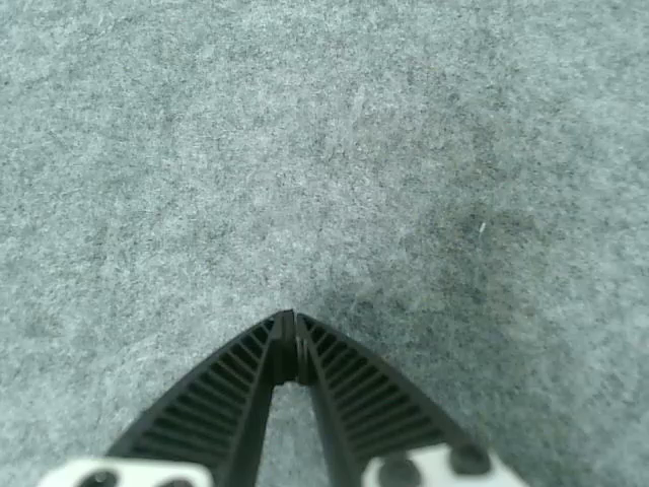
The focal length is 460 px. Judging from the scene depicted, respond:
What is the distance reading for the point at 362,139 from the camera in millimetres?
185

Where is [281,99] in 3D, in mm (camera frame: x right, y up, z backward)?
(-14, 57, -188)

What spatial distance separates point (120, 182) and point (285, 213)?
0.07 metres

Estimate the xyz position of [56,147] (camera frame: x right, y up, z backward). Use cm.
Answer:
(-10.4, 3.7, -18.6)

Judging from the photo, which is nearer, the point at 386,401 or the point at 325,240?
the point at 386,401

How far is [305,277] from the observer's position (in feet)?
0.58

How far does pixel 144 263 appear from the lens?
0.18 m

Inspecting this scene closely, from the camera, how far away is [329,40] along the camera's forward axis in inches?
7.50

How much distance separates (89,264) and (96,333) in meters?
0.03

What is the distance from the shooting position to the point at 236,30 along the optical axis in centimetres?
19.0

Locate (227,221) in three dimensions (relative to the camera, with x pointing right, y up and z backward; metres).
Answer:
(-0.035, 0.007, -0.182)

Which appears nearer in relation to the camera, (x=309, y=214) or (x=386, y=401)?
(x=386, y=401)

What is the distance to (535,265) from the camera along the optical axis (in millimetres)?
173

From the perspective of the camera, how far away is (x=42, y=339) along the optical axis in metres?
0.18

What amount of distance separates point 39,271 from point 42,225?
18 millimetres

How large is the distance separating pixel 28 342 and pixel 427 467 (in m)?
0.16

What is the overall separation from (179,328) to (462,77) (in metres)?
0.15

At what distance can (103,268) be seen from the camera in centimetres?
18.0

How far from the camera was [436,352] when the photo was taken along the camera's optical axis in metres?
0.17

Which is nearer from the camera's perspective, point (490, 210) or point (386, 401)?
point (386, 401)

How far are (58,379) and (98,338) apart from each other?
0.84 inches
